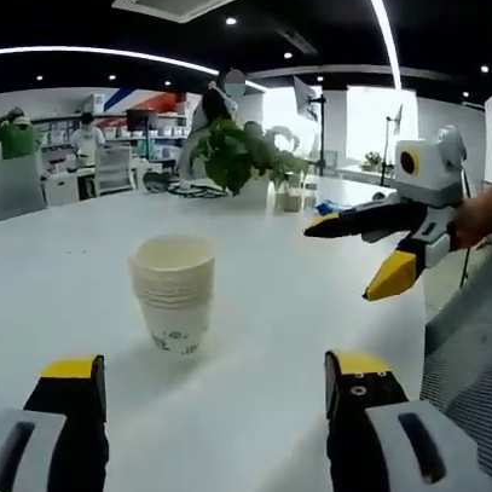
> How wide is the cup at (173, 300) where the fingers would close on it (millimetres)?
64 millimetres
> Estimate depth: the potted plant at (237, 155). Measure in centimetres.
74.0 centimetres
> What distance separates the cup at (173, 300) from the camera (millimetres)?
195 millimetres
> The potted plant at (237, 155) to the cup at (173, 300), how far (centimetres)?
62.8 centimetres
